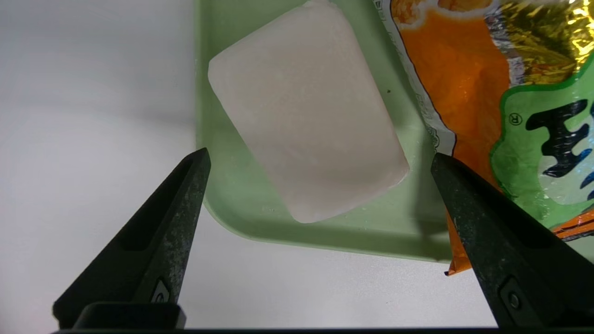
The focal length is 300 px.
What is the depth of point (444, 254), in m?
0.174
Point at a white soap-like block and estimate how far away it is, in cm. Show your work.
Position in the image: (306, 111)
Endpoints: (262, 26), (366, 201)
Apparent size = √((366 − 262)² + (201 − 26)²) = 204 px
Actual size ≈ 8.5 cm
Depth = focal length × actual size ÷ apparent size = 300 × 8.5 ÷ 204 = 12.5 cm
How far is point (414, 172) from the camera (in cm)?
16.0
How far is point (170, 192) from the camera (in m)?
0.094
